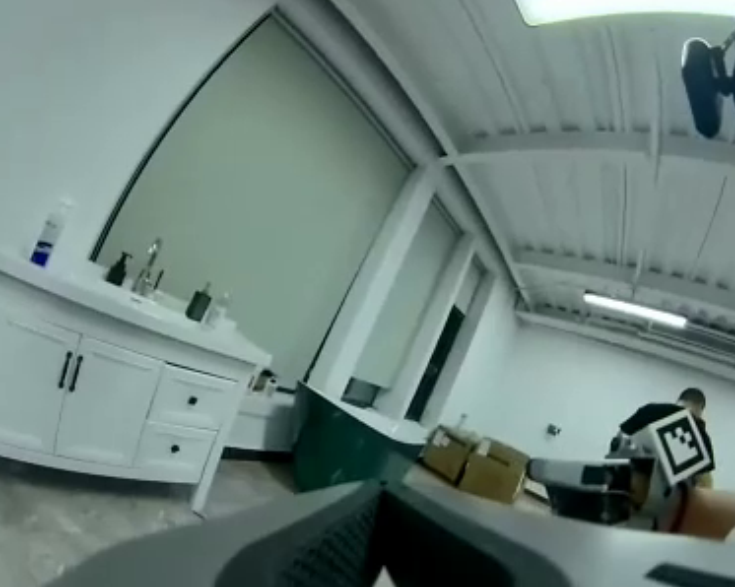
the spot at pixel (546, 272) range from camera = 326.9 centimeters
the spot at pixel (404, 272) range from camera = 266.0 centimeters
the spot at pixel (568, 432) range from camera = 323.7 centimeters
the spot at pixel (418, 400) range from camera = 323.0 centimeters
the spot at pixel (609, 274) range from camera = 262.0 centimeters
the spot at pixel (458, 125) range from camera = 224.9 centimeters
